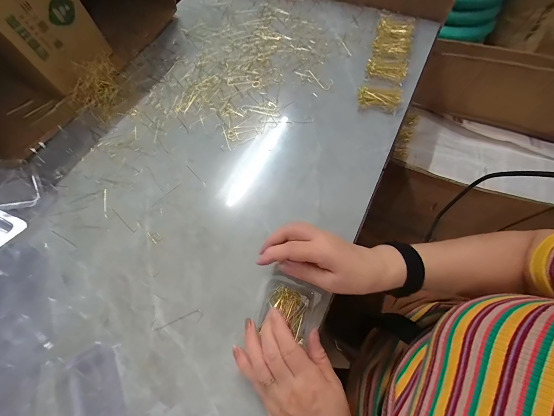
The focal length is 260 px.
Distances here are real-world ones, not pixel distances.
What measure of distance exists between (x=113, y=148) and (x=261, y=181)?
0.896 feet

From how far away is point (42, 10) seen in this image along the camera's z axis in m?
0.45

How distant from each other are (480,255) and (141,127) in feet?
1.80

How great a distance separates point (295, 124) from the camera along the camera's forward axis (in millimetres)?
469

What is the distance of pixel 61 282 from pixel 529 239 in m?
0.60

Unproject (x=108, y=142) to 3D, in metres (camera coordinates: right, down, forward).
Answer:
(-0.300, -0.117, 0.468)

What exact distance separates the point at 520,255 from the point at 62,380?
1.776 feet

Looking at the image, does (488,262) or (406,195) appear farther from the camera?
(406,195)

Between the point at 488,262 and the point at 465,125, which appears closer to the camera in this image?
the point at 488,262

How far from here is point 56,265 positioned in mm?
371

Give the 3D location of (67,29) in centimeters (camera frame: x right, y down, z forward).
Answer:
(-38.5, -32.9, 48.5)

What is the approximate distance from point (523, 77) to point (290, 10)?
557 mm

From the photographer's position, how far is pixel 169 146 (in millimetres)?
455

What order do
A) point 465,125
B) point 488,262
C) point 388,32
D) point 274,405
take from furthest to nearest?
point 465,125 → point 388,32 → point 488,262 → point 274,405

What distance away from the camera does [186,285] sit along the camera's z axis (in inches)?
13.70

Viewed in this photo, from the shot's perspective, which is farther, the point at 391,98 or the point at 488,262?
the point at 391,98

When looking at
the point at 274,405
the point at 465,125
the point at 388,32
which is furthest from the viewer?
the point at 465,125

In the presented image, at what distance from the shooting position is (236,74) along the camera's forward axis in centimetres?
53.7

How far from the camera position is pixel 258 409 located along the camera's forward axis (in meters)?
0.28

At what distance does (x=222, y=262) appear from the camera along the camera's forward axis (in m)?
0.35

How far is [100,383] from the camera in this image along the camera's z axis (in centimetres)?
30.3

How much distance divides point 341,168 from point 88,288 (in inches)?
15.86

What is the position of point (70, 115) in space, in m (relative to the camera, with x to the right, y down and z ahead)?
(-0.389, -0.174, 0.495)
